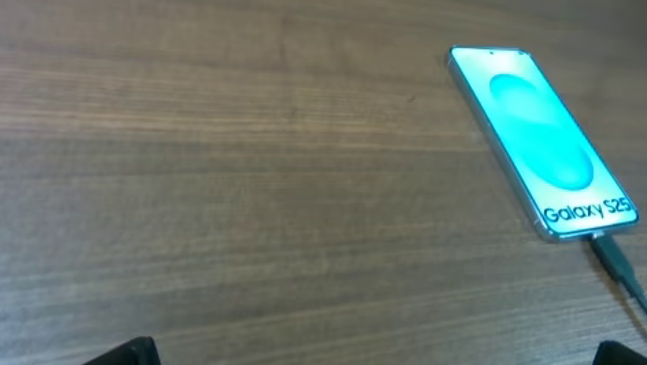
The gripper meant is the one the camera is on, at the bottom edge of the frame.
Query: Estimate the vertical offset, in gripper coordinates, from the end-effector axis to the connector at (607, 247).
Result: 5.1 cm down
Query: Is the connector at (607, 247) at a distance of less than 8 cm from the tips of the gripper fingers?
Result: no
